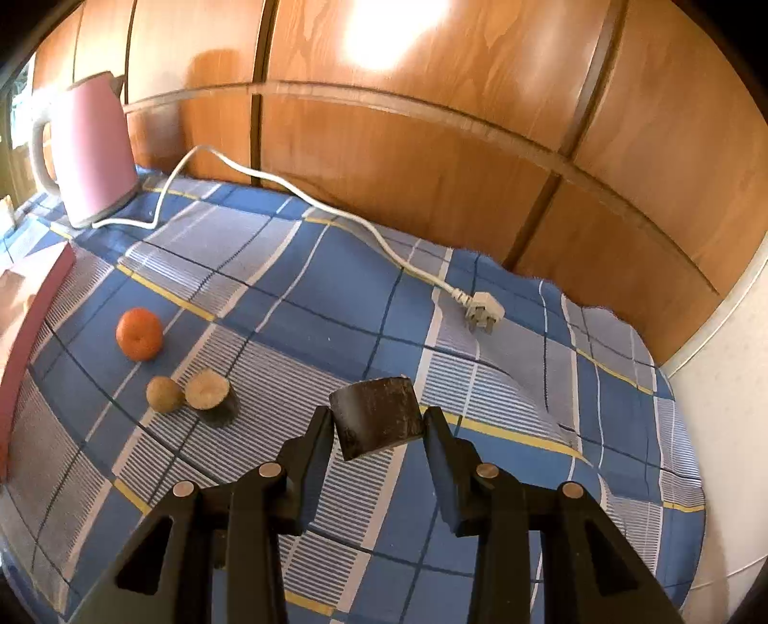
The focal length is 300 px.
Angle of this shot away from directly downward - 44 degrees
